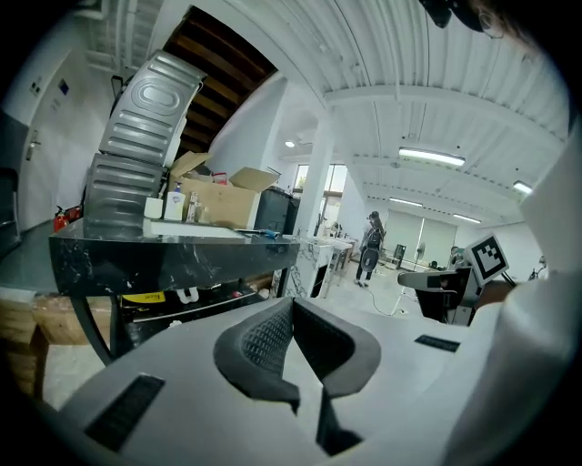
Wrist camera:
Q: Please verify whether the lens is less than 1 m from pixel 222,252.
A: yes
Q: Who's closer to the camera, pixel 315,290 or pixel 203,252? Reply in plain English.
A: Of pixel 203,252 and pixel 315,290, the one nearer the lens is pixel 203,252.
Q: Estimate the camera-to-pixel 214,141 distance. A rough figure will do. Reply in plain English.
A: In this image, the depth of pixel 214,141 is roughly 2.0 m.
